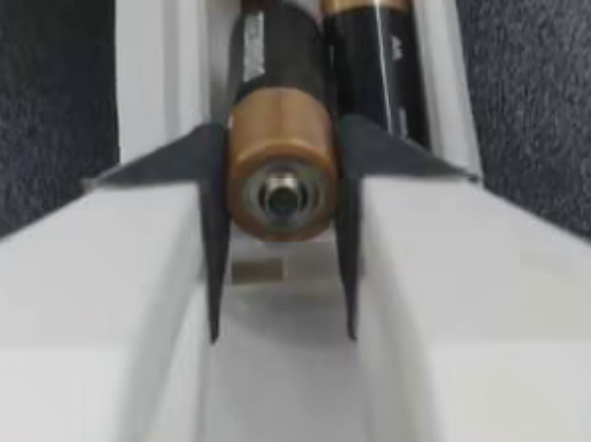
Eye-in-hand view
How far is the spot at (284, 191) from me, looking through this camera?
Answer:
approximately 13.0cm
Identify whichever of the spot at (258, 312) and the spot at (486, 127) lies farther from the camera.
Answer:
the spot at (486, 127)
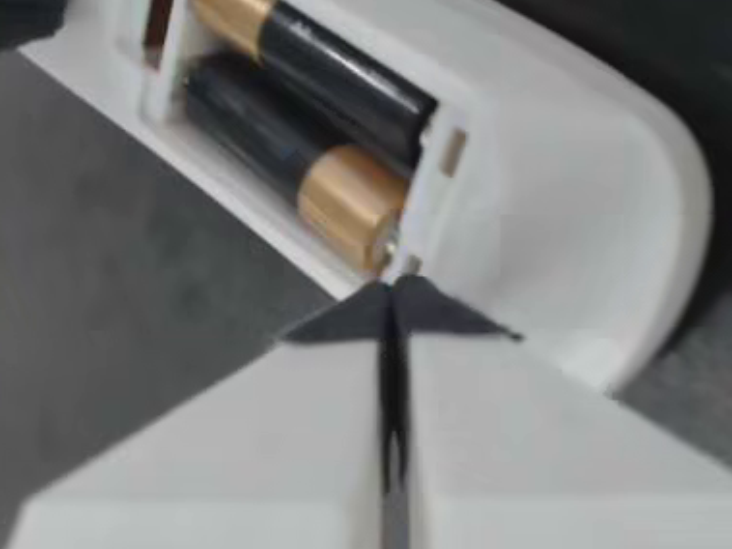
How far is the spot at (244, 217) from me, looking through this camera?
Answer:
approximately 19.0cm
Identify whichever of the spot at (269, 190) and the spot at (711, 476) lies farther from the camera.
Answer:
the spot at (269, 190)
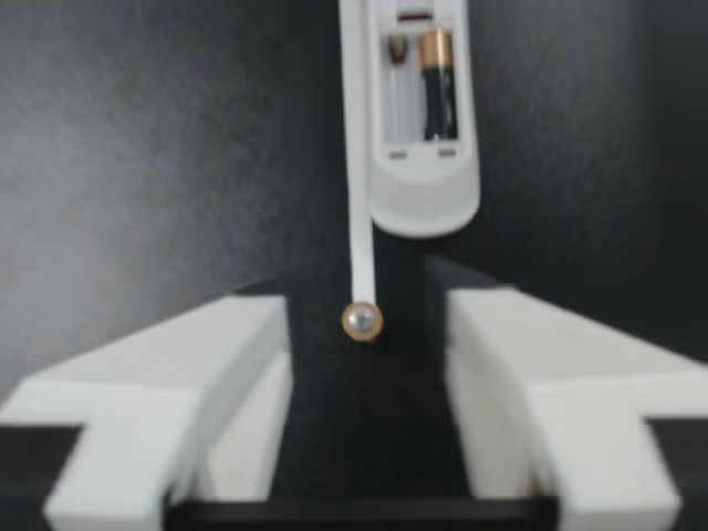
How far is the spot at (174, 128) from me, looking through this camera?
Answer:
approximately 31.7cm
